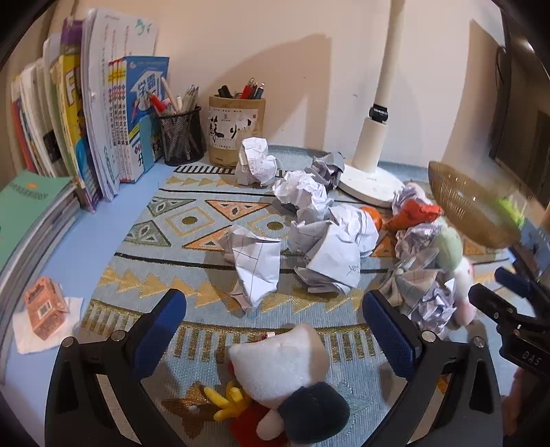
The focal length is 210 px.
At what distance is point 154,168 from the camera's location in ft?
1.091

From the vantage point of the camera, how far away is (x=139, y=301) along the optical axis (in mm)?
147

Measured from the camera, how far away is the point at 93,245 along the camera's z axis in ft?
0.600

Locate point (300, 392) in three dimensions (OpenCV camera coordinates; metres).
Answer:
(0.014, 0.081, 0.082)

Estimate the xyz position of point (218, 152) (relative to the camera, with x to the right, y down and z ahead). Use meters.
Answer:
(-0.091, -0.129, 0.328)

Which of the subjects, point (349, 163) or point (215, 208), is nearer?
point (215, 208)

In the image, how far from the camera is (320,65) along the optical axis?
0.301m

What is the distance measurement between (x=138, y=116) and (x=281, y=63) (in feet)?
0.875

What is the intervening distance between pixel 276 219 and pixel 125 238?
0.181m

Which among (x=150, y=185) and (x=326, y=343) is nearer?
(x=326, y=343)

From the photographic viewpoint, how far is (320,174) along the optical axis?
291mm

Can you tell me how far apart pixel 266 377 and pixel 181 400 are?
67 mm

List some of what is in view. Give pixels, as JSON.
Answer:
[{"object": "dark cap", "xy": [317, 414]}, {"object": "small orange carton", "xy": [46, 308]}]

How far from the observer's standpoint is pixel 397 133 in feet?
1.247

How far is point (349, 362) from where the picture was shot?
12.9 centimetres

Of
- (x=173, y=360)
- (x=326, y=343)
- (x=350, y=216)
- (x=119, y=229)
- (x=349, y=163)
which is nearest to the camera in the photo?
(x=173, y=360)

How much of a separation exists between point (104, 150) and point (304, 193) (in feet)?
0.938

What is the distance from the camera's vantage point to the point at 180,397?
0.097m
